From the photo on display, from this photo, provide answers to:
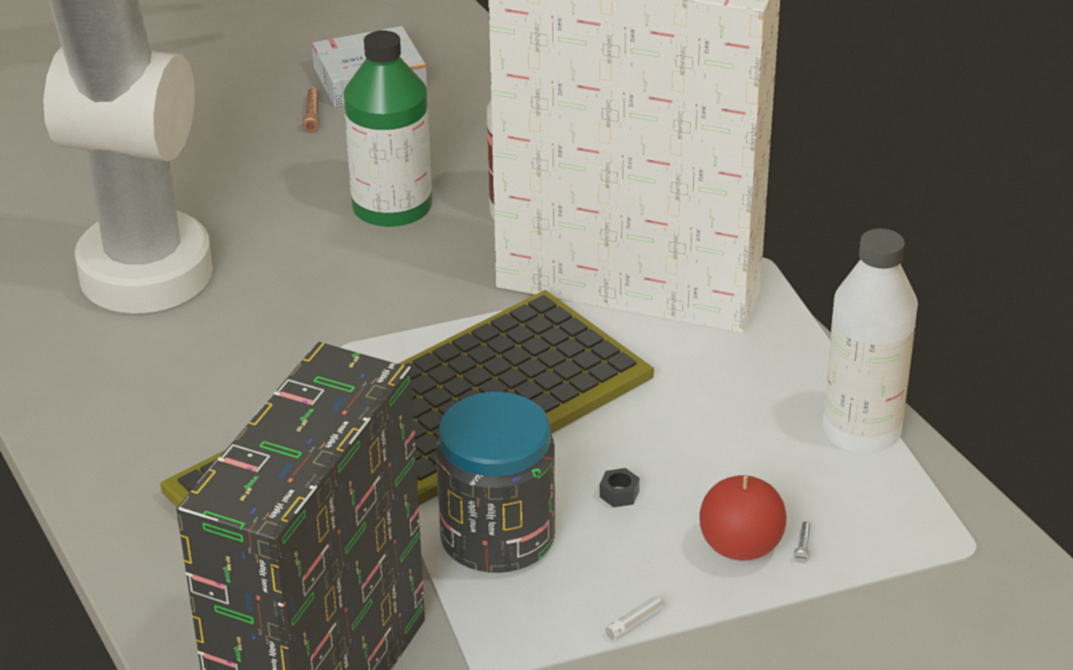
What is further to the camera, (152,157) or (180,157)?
(180,157)

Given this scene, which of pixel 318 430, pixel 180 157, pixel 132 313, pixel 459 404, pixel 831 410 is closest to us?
pixel 318 430

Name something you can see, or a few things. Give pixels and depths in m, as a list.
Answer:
- bolt [311, 112]: 1.938 m
- box [311, 525]: 1.241 m

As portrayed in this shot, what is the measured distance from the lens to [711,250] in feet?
5.436

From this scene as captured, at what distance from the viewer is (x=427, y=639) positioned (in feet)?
4.731

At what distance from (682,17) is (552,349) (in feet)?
0.916

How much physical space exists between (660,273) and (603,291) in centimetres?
5.4

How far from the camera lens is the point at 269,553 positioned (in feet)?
3.968

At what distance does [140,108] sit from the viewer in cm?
161.5

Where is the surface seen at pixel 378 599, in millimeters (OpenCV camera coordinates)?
(-100, 167, 1366)

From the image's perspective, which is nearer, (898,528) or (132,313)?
(898,528)

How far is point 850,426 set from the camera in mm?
1571

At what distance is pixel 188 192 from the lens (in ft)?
6.108

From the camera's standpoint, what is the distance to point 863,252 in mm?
1499

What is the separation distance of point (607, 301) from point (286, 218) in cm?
29.9

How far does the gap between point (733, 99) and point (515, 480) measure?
1.112ft

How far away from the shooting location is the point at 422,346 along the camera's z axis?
1.687 meters

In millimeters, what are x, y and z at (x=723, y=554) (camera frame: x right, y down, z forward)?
(128, 150, 1477)
